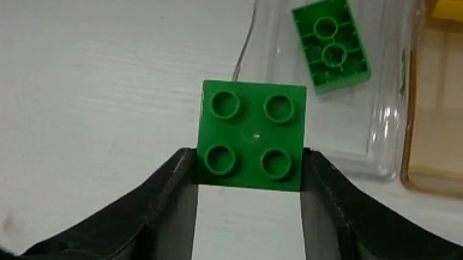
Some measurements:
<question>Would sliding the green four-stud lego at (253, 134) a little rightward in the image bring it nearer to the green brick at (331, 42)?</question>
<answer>yes</answer>
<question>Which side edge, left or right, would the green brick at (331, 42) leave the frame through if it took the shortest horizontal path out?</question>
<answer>right</answer>
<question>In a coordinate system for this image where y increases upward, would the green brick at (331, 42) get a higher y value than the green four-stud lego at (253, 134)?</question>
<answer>yes</answer>
